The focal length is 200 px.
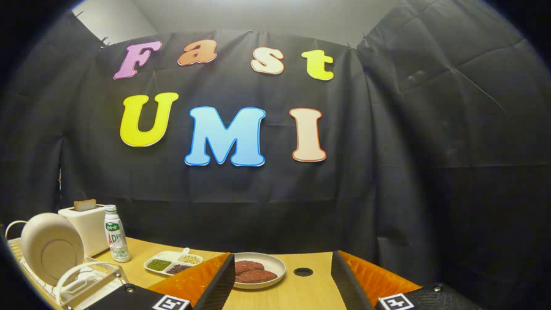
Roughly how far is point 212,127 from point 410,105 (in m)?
0.850

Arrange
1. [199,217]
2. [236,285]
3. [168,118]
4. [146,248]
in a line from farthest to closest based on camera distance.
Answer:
[168,118]
[199,217]
[146,248]
[236,285]

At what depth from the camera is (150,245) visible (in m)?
0.555

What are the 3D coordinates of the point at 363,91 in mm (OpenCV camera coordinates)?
(458, -399, 952)

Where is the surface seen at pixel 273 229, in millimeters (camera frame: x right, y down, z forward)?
(-9, 354, 787)

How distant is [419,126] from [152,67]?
4.450 ft

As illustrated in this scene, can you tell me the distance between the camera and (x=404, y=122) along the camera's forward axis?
0.705m

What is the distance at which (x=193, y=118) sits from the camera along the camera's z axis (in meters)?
0.855

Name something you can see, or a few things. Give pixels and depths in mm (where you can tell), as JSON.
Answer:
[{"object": "small bottle", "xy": [115, 236]}, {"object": "shallow dish", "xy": [275, 266], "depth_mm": 477}, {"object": "toaster", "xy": [88, 228]}, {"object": "plate", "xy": [51, 247]}, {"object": "rack", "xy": [72, 282]}]

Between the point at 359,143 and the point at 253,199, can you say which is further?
the point at 359,143

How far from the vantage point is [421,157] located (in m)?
0.614

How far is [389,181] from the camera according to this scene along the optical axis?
75.6 cm

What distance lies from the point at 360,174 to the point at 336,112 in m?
0.363

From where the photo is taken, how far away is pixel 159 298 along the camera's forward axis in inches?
2.27

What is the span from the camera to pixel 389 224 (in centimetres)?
70.6

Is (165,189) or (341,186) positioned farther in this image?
(341,186)

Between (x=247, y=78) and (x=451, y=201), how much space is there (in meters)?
1.047

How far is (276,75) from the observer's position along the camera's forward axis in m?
0.962
